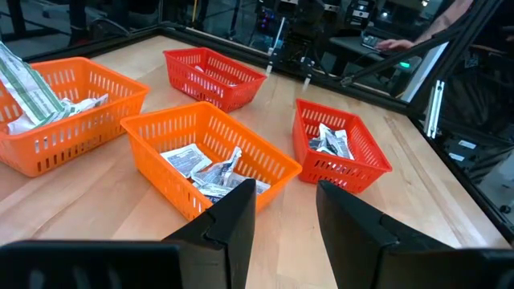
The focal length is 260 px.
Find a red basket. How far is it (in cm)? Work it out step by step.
Location: (222, 87)
Edge pixels: (165, 58), (254, 96)
Span in pixels = √((254 − 165)² + (96 − 58)²) = 97 px
Physical span ≈ 16.5 cm
Distance from the camera = focal length × physical span / span in pixels = 260 × 16.5 / 97 = 44.2 cm
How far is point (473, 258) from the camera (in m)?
0.036
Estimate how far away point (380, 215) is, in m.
0.074
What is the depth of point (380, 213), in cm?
7.5
